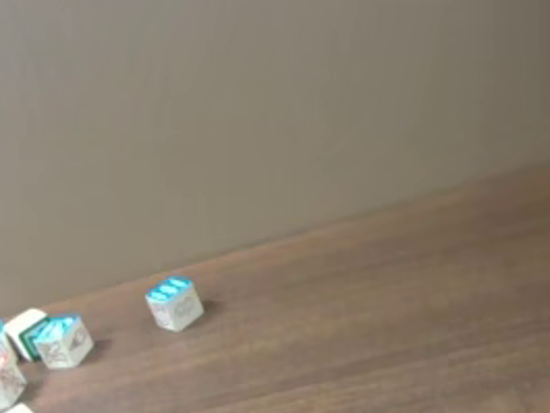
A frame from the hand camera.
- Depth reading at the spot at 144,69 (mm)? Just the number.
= 594
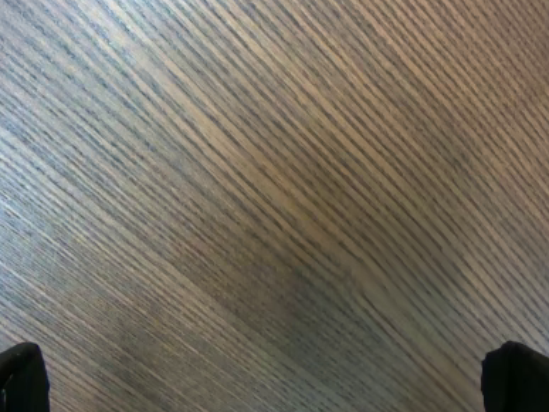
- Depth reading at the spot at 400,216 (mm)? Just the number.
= 139
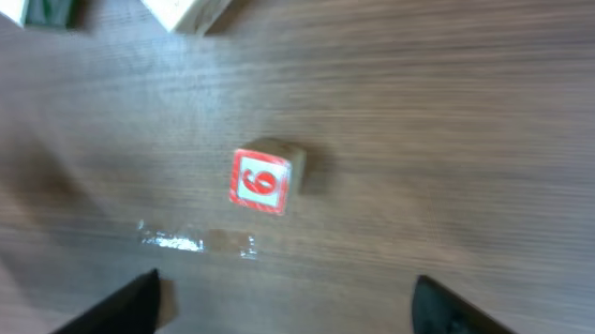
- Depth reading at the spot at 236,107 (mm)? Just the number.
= 208
